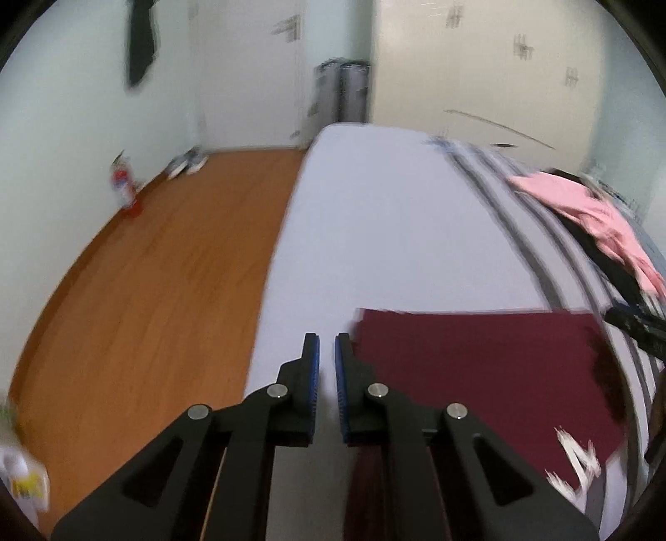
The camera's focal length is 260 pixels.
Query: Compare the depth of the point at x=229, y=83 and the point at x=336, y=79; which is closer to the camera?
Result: the point at x=336, y=79
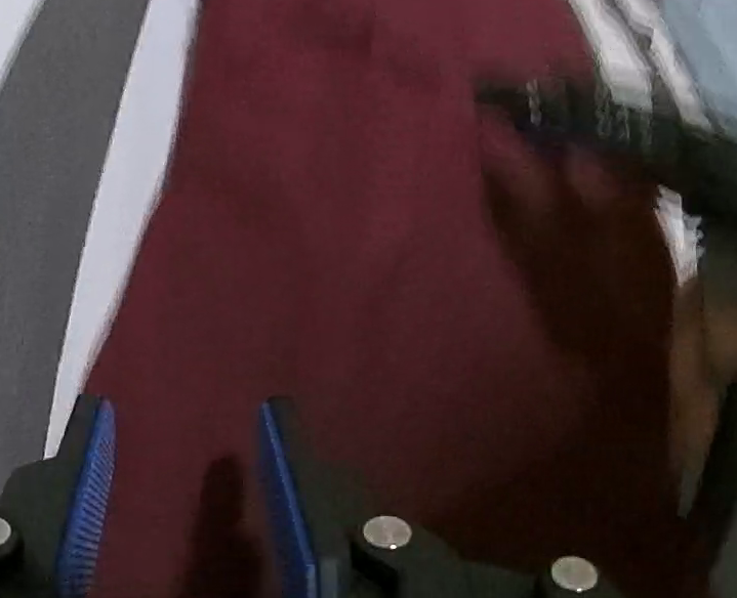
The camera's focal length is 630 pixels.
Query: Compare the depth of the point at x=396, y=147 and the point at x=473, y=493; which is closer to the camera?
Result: the point at x=473, y=493
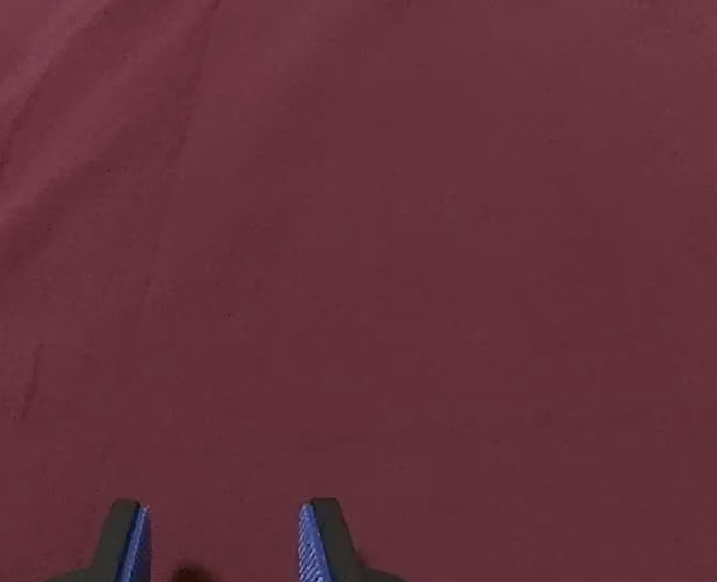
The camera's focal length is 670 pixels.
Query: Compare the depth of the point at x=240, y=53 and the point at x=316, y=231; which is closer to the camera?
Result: the point at x=316, y=231
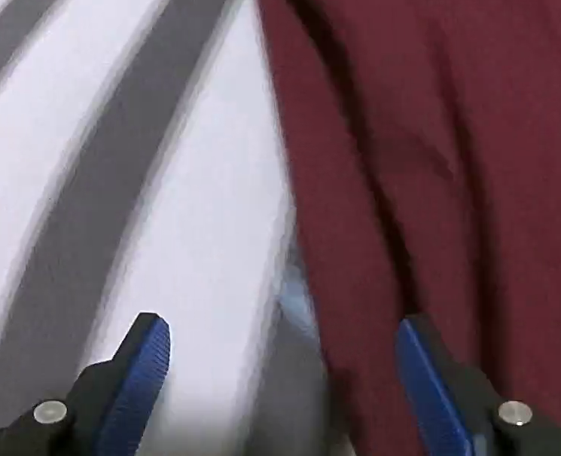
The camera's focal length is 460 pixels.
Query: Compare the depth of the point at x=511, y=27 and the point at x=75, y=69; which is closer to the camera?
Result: the point at x=75, y=69
